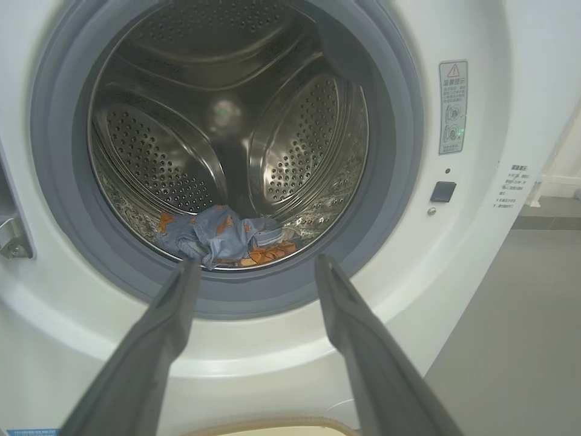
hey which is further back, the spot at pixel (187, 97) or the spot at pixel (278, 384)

the spot at pixel (187, 97)

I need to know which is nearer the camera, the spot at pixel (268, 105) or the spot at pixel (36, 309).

the spot at pixel (36, 309)

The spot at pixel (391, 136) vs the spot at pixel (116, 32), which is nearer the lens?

the spot at pixel (116, 32)

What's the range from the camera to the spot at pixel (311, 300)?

33.9 cm

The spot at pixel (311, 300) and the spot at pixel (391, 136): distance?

19.3 cm

